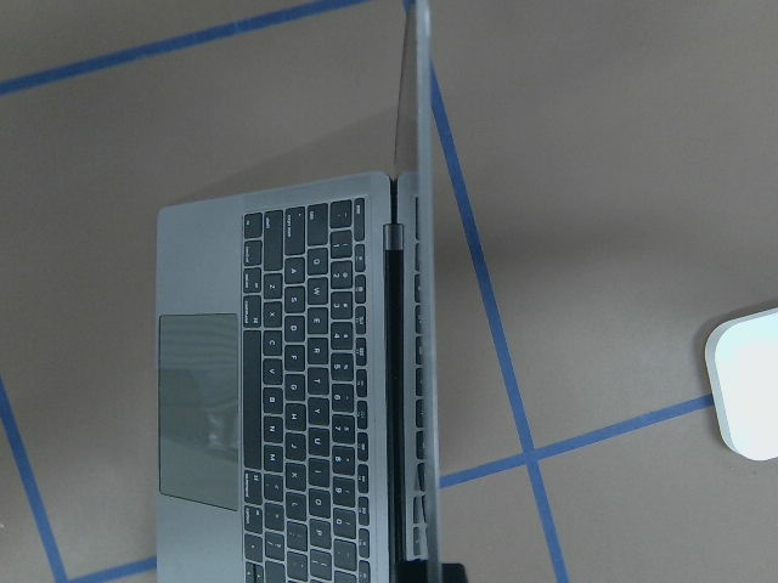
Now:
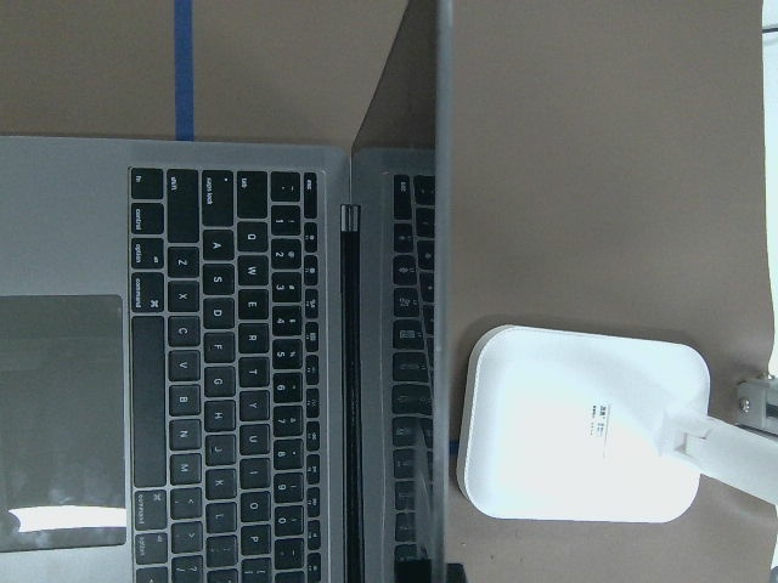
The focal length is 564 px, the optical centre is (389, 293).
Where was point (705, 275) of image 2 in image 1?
out of view
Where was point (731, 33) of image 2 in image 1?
out of view
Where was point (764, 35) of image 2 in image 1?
out of view
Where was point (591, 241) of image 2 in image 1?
out of view
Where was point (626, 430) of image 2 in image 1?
out of view
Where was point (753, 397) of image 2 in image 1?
out of view
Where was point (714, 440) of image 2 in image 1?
out of view
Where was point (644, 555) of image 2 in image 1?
out of view
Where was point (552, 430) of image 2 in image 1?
out of view
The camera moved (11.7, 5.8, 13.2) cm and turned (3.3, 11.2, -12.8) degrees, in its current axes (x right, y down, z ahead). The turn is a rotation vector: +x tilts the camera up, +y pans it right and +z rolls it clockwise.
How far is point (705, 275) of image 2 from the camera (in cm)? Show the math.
Same point in image 1: out of view, so can't triangulate
Estimated depth ≈ 39.4 cm
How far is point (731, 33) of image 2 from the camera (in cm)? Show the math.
Same point in image 1: out of view, so can't triangulate
Estimated depth ≈ 39.7 cm
